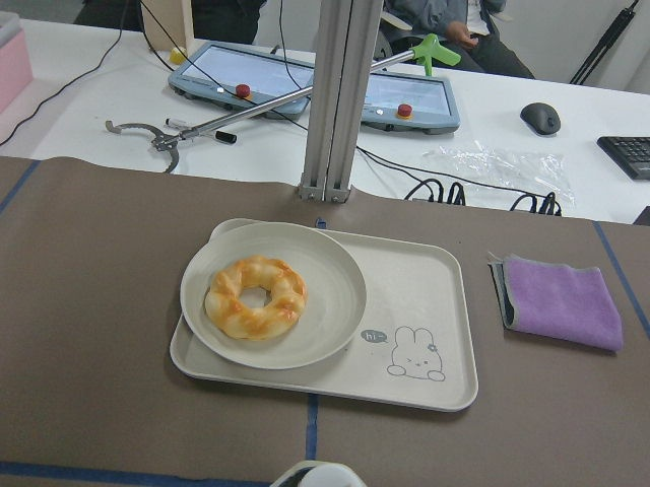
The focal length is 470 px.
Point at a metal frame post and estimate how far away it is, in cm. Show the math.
Pixel: (336, 101)
Endpoints: (312, 96), (364, 102)
Size in the image = sqrt((364 - 312)^2 + (102 - 96)^2) = 52 px
Physical size ≈ 6.1 cm
Distance = focal length * physical size / size in the image = 470 * 6.1 / 52 = 55.1 cm
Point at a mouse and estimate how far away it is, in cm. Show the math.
Pixel: (539, 118)
Endpoints: (529, 105), (556, 132)
Size in the image = sqrt((556 - 529)^2 + (132 - 105)^2) = 38 px
Physical size ≈ 8.5 cm
Distance = focal length * physical size / size in the image = 470 * 8.5 / 38 = 105.1 cm
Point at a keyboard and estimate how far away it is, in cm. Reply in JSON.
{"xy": [628, 154], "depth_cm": 96.4}
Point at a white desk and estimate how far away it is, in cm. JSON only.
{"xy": [91, 152], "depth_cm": 80.0}
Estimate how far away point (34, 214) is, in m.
0.564
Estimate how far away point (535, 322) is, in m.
0.537
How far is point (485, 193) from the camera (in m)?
0.849
